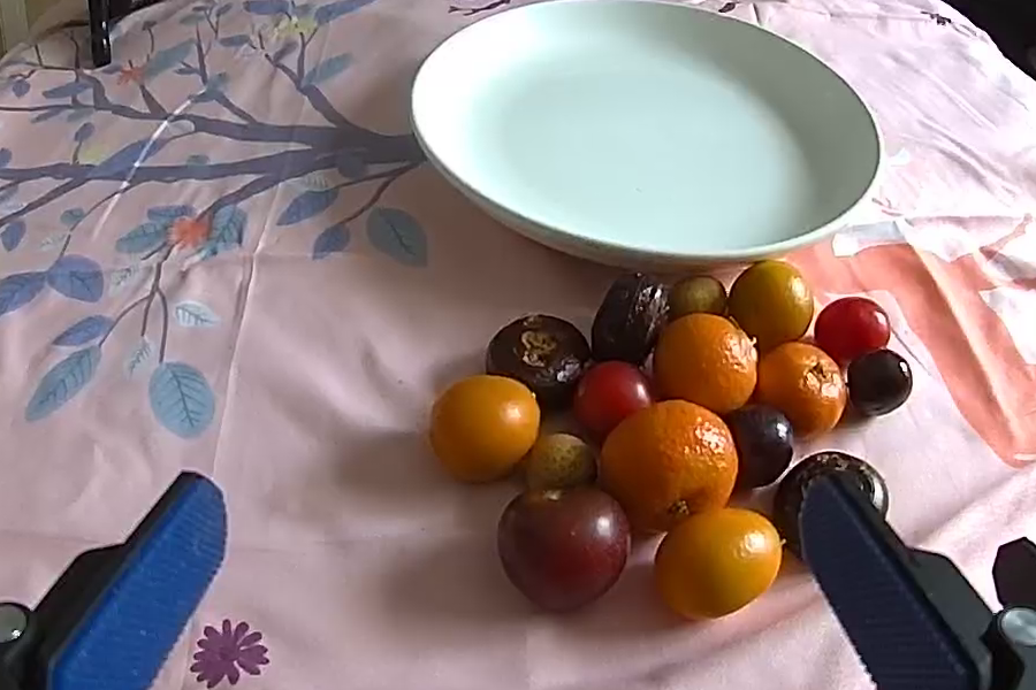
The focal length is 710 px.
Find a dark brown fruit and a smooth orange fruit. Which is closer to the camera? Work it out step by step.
Dark brown fruit: at (538, 351), depth ≈ 26.2 cm
Smooth orange fruit: at (665, 460), depth ≈ 21.3 cm
Compare the depths: 21.3 < 26.2
Answer: smooth orange fruit
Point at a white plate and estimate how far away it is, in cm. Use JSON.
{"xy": [626, 133], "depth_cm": 38.6}
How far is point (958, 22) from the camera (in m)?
0.517
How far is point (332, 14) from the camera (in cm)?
50.9
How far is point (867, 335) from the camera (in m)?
0.262
